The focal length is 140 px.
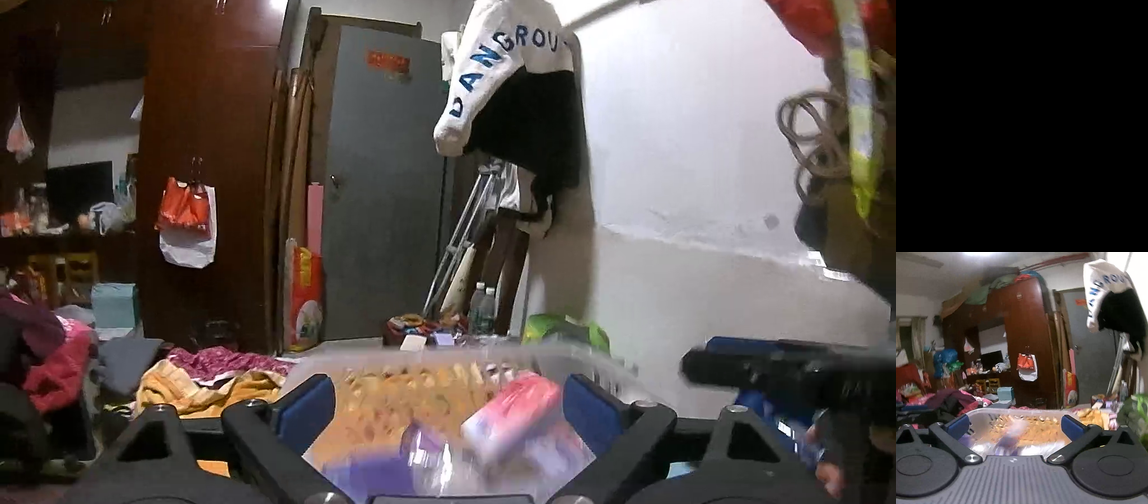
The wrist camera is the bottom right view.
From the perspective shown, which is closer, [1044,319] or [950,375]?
[1044,319]

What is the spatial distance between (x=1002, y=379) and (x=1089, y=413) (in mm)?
1966

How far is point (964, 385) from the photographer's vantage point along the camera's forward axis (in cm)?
302.8

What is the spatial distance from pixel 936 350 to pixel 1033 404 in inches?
106.70

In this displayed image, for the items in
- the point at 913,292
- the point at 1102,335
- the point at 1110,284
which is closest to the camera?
the point at 1110,284

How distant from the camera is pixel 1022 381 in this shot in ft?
8.309

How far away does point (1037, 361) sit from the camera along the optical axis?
2.350m

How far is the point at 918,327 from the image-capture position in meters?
2.969

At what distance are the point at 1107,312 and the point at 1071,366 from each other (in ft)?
5.631

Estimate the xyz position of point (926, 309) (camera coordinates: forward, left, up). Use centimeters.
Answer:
(311.0, 266.8, 198.7)

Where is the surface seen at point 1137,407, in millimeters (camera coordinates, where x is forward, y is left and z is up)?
(445, -473, -116)

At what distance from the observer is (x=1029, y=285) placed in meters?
2.112

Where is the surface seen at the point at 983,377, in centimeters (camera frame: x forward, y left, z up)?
(293.2, 79.9, 1.2)

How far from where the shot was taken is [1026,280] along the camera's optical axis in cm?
209.9

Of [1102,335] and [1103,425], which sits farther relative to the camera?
[1102,335]

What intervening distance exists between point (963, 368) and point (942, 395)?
203.0 centimetres

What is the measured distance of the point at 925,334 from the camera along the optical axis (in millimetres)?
3143

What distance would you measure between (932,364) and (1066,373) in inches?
119.73

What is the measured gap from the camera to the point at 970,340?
3167 mm

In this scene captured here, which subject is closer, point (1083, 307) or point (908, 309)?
point (1083, 307)

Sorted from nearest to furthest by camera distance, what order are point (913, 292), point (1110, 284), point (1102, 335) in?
point (1110, 284), point (1102, 335), point (913, 292)

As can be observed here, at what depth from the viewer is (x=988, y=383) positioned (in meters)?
2.864

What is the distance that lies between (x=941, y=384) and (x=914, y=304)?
2.463 metres
